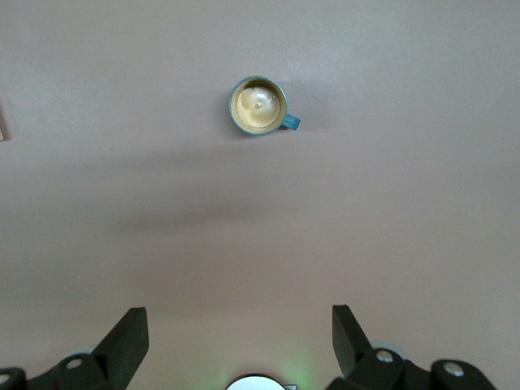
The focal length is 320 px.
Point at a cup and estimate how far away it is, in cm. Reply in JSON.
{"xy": [258, 113], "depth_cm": 53.2}
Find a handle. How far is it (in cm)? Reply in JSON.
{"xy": [291, 122], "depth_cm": 50.6}
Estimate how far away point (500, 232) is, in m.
0.59
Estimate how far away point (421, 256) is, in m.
0.60
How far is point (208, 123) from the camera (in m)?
0.54
